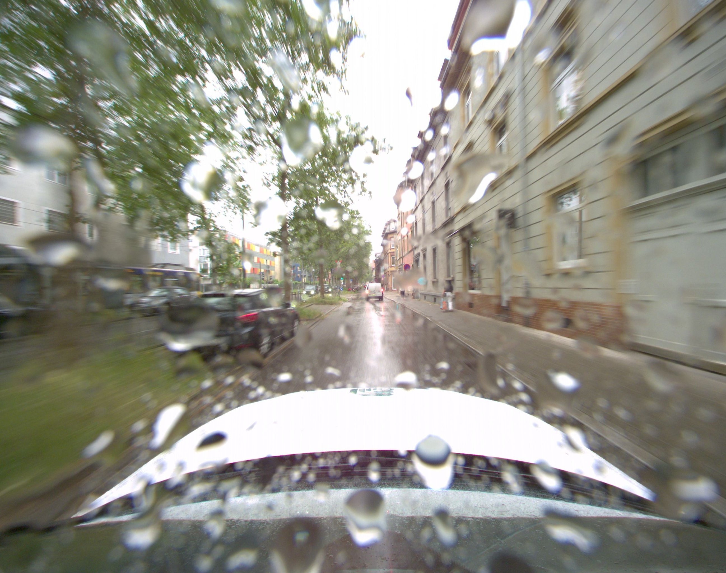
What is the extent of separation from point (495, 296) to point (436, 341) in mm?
3628

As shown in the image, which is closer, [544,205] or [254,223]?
[544,205]

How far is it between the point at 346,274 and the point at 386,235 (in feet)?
45.9

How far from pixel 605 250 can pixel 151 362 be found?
27.3 ft

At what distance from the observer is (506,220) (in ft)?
26.7

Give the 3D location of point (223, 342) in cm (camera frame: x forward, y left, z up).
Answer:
(512, 273, -108)

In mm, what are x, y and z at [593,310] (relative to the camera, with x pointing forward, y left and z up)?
(5491, -4549, -503)

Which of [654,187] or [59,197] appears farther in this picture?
[654,187]

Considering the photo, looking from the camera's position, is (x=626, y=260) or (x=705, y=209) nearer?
(x=705, y=209)

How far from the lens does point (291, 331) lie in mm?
8096

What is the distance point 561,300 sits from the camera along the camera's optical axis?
20.9 feet

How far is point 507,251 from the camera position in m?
9.73

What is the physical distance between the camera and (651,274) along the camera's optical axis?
15.3ft

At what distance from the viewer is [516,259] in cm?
835

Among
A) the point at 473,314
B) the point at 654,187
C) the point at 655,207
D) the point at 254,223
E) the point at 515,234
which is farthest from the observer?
the point at 254,223

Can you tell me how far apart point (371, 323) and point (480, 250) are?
17.3 feet

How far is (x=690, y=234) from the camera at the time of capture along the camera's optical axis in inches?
160

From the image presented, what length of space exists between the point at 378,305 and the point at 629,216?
22.8 meters

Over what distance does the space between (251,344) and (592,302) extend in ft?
22.6

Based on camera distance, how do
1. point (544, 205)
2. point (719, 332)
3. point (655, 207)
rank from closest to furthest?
point (719, 332), point (655, 207), point (544, 205)

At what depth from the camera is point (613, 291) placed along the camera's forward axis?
16.8ft

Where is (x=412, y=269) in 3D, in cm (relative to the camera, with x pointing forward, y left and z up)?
(2739, -453, 149)

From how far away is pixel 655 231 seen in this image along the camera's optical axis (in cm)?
455
